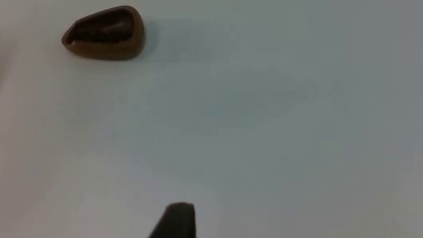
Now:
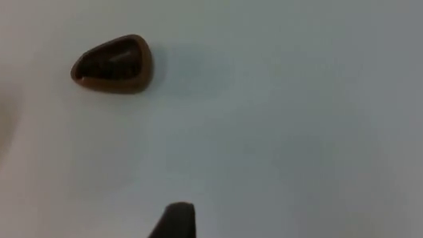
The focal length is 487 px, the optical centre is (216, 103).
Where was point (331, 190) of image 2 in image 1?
[322, 144]
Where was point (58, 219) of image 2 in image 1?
[40, 173]
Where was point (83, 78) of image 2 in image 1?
[74, 42]
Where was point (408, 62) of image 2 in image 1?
[397, 34]
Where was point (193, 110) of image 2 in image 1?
[184, 75]
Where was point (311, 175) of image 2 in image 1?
[302, 132]
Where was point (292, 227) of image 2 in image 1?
[283, 178]
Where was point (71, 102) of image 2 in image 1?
[60, 68]
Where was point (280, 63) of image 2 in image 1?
[272, 35]
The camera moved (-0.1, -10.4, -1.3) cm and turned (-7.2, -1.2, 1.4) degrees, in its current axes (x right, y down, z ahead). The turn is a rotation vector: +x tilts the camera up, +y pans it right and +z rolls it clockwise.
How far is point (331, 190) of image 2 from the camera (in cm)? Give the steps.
Match in image 1: (322, 144)
Lens distortion: small
With the camera's turn undone = (322, 144) rotated by (7.2, 1.2, -1.4) degrees = (333, 80)
Disparity in y = 80 − 190 = -110 px
Pixels from centre = 80 − 103 = -23 px
Depth = (focal length × move down − pixels from centre × move ahead) / disparity = (487 × (-10.4) − (-23) × (-1.3)) / (-110) = (-5064.8 − 29.9) / (-110) = -5094.7 / (-110) = 46.3 cm
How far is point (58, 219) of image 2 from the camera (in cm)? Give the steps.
Match in image 1: (40, 173)
Lens distortion: small
With the camera's turn undone = (40, 173) rotated by (7.2, 1.2, -1.4) degrees = (54, 115)
Disparity in y = 115 − 219 = -104 px
Pixels from centre = 115 − 103 = 12 px
Depth = (focal length × move down − pixels from centre × move ahead) / disparity = (487 × (-10.4) − 12 × (-1.3)) / (-104) = (-5064.8 − (-15.6)) / (-104) = -5049.2 / (-104) = 48.5 cm
